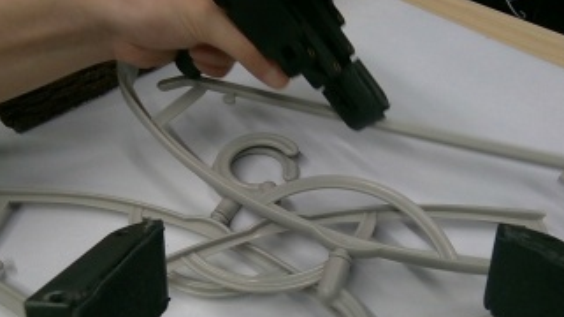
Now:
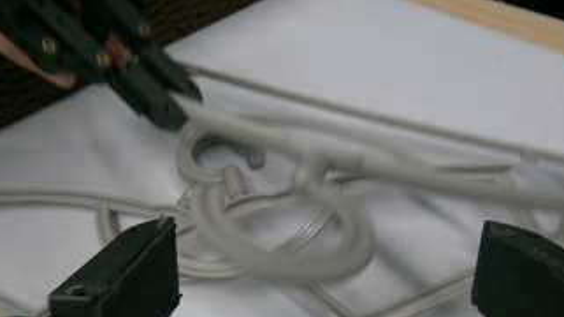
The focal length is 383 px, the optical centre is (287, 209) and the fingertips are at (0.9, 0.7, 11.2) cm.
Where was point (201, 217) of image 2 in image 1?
[233, 230]
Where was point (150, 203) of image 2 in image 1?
[183, 213]
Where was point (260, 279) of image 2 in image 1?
[294, 295]
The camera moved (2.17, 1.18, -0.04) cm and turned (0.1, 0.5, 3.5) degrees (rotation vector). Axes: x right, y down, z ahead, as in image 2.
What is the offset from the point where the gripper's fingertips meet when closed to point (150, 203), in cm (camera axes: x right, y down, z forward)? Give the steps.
In image 1: (183, 213)
Lens distortion: small
Without the rotation = (183, 213) rotated by (-0.1, -0.5, -3.5) degrees = (180, 220)
Disparity in x = 180 − 150 = 30 px
Pixels from centre = 180 − 287 = -107 px
Depth = (focal length × move right − pixels from centre × move ahead) ÷ disparity = (383 × 2.17 − (-107) × (-0.04)) ÷ 30 = (831.11 − 4.28) ÷ 30 = 826.83 ÷ 30 = 27.6 cm
Right of the camera = (x − centre x) × depth ÷ focal length = (150 − 287) × 27.6 ÷ 383 = -9.9 cm
Down from the camera = (y − centre y) × depth ÷ focal length = (203 − 209) × 27.6 ÷ 383 = -0.4 cm
Offset = (right, down, depth) − fingertips = (-9.9, -0.4, 27.6) − (0.9, 0.7, 11.2) = (-10.8, -1.1, 16.4) cm
Between the fingers? no
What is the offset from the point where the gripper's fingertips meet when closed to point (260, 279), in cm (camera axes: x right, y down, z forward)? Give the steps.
In image 1: (294, 295)
Lens distortion: small
Without the rotation = (294, 295) rotated by (-0.1, -0.5, -3.5) degrees = (296, 295)
Disparity in x = 296 − 260 = 36 px
Pixels from centre = 296 − 287 = 9 px
Depth = (focal length × move right − pixels from centre × move ahead) ÷ disparity = (383 × 2.17 − 9 × (-0.04)) ÷ 36 = (831.11 − (-0.36)) ÷ 36 = 831.47 ÷ 36 = 23.1 cm
Right of the camera = (x − centre x) × depth ÷ focal length = (260 − 287) × 23.1 ÷ 383 = -1.6 cm
Down from the camera = (y − centre y) × depth ÷ focal length = (279 − 209) × 23.1 ÷ 383 = 4.2 cm
Offset = (right, down, depth) − fingertips = (-1.6, 4.2, 23.1) − (0.9, 0.7, 11.2) = (-2.5, 3.5, 11.9) cm
Between the fingers? no
